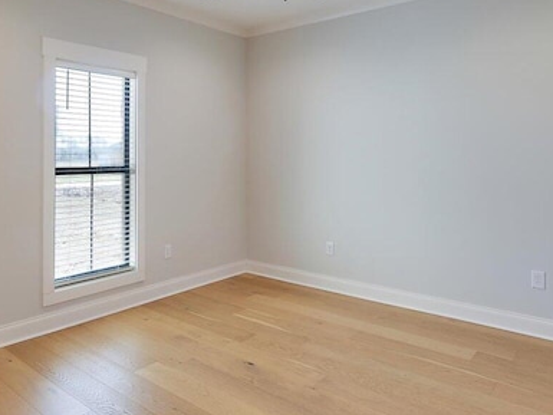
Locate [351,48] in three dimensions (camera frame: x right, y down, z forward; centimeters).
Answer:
(68, -148, 414)

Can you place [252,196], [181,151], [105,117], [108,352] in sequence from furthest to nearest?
[252,196], [181,151], [105,117], [108,352]

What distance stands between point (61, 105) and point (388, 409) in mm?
2931

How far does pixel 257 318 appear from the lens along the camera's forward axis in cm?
367

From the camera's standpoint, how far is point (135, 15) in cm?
364

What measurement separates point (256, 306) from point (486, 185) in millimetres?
2071

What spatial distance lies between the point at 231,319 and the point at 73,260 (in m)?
1.32

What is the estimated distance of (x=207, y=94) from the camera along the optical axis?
442 cm

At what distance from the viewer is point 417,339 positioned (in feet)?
11.0

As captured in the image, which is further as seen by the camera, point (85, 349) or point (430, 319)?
point (430, 319)

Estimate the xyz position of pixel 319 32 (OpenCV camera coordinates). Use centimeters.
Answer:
(41, -170, 431)

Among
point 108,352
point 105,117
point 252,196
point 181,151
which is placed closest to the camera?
point 108,352

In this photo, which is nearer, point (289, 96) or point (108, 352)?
point (108, 352)

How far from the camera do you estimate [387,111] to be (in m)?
4.02

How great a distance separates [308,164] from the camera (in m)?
4.52

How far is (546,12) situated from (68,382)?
3960 millimetres

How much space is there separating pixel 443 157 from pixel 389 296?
1289 mm

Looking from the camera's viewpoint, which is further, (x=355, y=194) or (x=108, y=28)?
(x=355, y=194)

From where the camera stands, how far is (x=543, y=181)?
134 inches

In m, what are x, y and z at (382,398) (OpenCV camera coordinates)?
(0.56, 1.01, 2.56)

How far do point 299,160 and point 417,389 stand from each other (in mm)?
2480

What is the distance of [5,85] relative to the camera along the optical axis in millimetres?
2854

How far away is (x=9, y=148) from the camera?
9.54ft
